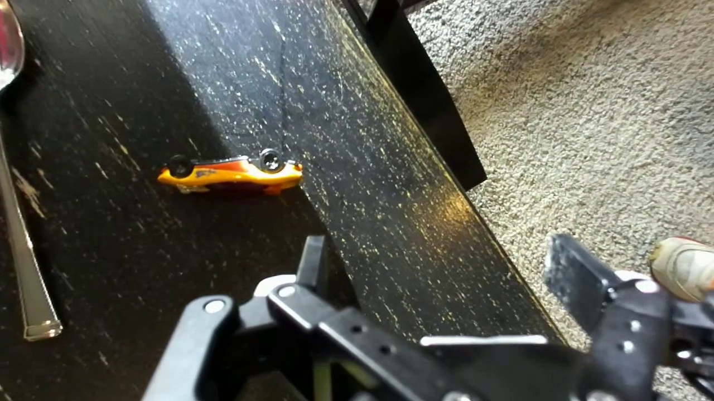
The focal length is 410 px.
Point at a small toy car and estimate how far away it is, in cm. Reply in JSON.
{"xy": [232, 174], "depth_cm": 20.9}
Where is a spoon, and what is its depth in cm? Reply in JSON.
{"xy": [25, 262], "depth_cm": 21.1}
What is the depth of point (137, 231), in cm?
22.5
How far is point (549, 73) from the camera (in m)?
0.764
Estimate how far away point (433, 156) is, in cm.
26.5
